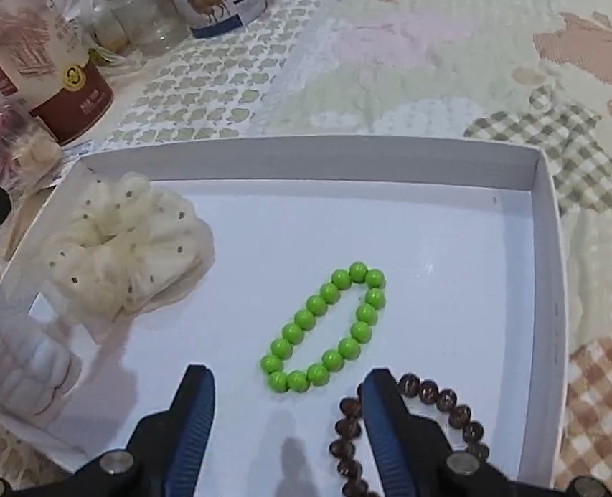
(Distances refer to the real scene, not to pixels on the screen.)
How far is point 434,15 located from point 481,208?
0.247m

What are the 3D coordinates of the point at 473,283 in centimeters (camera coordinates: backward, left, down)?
(-20.6, -8.3, 1.7)

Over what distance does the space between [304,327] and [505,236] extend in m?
0.116

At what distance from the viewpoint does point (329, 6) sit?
0.431m

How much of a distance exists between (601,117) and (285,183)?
0.228 m

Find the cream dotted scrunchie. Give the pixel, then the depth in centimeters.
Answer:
(128, 253), 24.1 centimeters

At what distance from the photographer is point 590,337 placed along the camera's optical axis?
17.3 cm

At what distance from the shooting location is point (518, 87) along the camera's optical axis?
0.929 ft

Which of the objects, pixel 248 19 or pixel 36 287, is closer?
pixel 36 287

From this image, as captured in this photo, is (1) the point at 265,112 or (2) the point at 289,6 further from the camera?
(2) the point at 289,6

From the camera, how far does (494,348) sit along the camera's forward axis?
0.184 metres

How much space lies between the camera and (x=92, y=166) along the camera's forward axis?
328 mm

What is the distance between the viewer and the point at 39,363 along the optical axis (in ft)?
0.692

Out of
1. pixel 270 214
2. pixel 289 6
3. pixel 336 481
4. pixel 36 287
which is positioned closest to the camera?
pixel 336 481

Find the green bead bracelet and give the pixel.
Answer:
[329,328]

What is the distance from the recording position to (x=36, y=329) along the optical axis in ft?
0.721

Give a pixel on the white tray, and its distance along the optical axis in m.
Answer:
(548,235), 0.188 m

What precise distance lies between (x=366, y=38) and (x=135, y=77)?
10.92 inches

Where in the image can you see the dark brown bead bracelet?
(448, 407)

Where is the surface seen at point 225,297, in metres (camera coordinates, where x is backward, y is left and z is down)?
(-0.238, 0.044, 0.027)

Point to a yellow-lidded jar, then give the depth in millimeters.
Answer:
(17, 27), 320 millimeters

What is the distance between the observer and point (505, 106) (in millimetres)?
275
